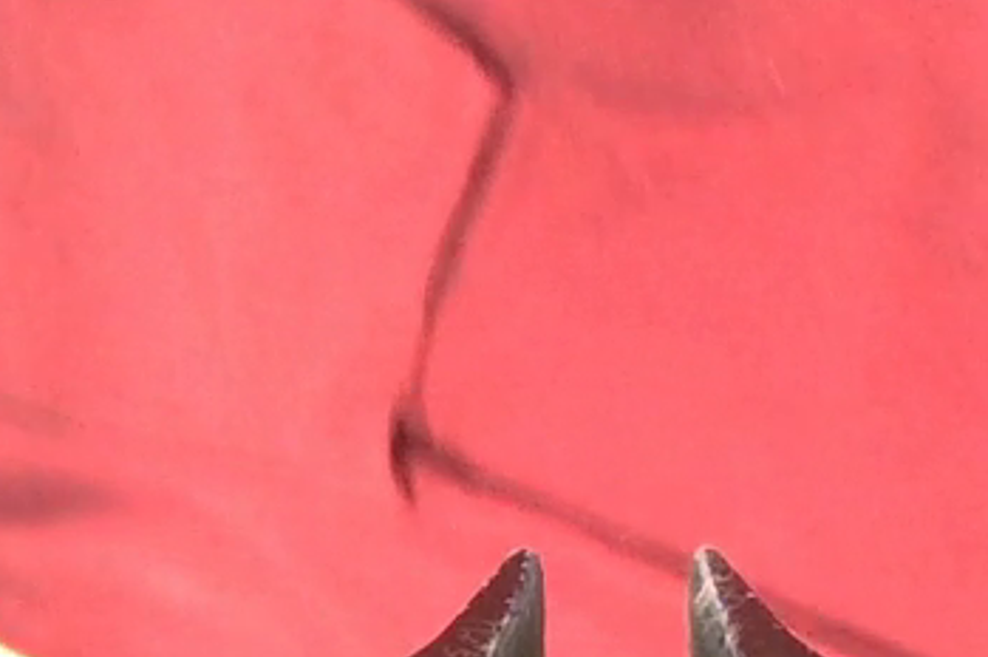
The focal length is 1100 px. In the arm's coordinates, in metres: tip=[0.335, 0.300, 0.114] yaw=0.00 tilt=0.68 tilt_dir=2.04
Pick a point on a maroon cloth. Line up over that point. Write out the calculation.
Maroon cloth: at (966, 196)
Where the gripper would land: (775, 415)
Gap right in the image ~ 0.037 m
Gap up in the image ~ 0.047 m
Image right, in the arm's axes = (cos(yaw), sin(yaw)) = (cos(0.00), sin(0.00)) = (1.000, 0.000)
Image up, in the arm's axes = (-sin(yaw), cos(yaw)) = (0.000, 1.000)
Move = gap right * image right + gap up * image up = 0.037 * (1.000, 0.000) + 0.047 * (0.000, 1.000) = (0.037, 0.047) m
Goal = tip + move = (0.335, 0.300) + (0.037, 0.047) = (0.372, 0.347) m
Distance to move = sqrt(0.037**2 + 0.047**2) = 0.060 m
Already lined up (within 0.02 m)? 0.060 >= 0.02, so no
